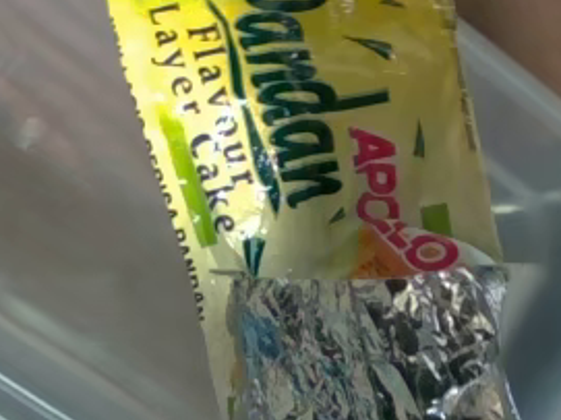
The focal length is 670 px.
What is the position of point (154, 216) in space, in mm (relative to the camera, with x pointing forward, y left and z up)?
(237, 45, -2)

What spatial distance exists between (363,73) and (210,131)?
0.085 feet

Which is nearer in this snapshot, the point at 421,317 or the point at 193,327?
the point at 421,317

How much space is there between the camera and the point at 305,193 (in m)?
0.11

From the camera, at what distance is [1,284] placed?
0.727 ft

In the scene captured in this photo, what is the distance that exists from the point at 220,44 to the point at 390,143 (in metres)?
0.03

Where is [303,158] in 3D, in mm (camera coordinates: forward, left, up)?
(106, -3, 8)

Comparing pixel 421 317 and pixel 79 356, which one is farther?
pixel 79 356

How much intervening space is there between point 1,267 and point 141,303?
0.162 feet

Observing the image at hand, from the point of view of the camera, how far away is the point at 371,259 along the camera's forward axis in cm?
10.4

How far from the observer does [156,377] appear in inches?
8.97

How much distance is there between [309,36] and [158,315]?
0.15 metres

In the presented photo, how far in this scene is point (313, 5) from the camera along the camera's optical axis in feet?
0.36

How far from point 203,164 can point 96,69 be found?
0.15m

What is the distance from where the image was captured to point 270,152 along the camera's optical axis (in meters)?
0.11

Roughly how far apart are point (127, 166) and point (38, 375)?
0.258 feet

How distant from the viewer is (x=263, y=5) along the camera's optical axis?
0.355ft

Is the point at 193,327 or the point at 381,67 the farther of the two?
the point at 193,327

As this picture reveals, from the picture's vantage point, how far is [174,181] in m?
0.10

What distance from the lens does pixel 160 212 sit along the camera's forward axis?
237mm

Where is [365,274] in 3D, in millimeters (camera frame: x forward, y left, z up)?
(103, -13, -10)
